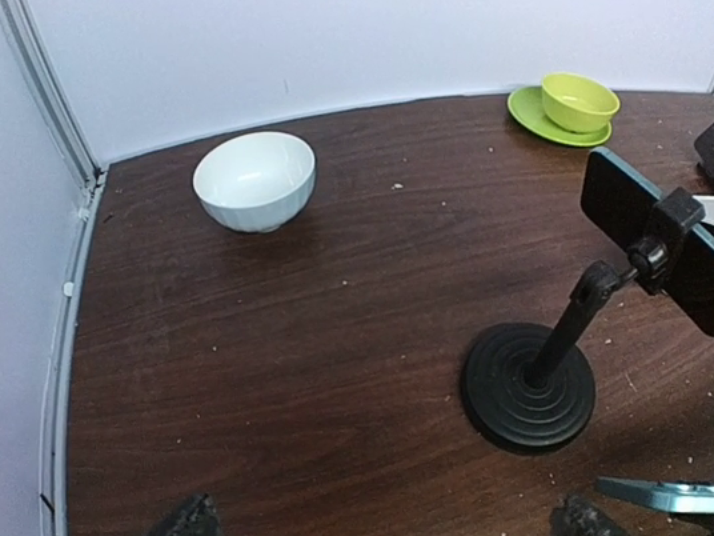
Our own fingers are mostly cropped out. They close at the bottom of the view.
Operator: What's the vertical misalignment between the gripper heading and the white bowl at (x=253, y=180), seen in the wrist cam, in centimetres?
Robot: 0.7 centimeters up
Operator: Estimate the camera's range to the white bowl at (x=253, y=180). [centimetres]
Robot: approximately 44.6 centimeters
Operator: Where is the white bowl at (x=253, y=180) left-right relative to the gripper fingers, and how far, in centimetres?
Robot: 14.0 centimeters to the left
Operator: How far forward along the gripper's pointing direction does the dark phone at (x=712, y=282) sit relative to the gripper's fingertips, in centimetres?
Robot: approximately 14.5 centimeters
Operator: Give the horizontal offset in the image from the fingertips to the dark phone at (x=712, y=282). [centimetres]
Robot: 19.9 centimeters to the right
